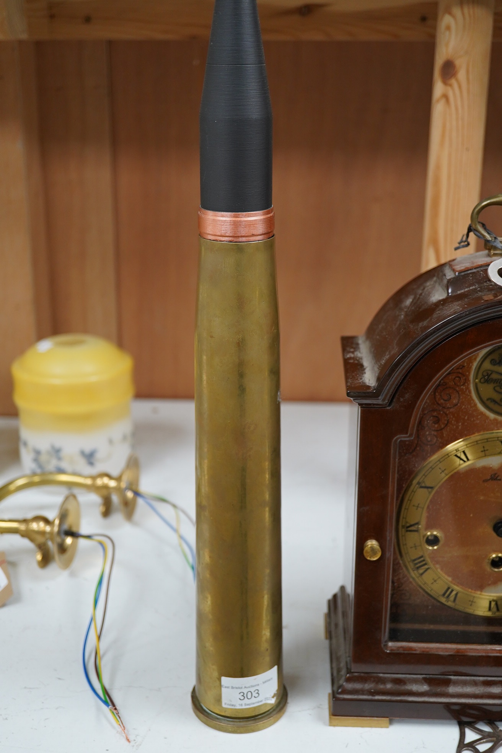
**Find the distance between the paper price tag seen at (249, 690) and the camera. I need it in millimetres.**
about 772mm

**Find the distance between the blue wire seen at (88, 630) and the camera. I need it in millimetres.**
about 867mm

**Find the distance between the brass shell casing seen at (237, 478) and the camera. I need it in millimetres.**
about 740mm

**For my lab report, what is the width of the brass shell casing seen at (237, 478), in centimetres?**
about 5.0cm

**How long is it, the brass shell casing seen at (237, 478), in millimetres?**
about 305mm

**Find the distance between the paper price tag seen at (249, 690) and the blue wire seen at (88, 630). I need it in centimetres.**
about 15.3cm

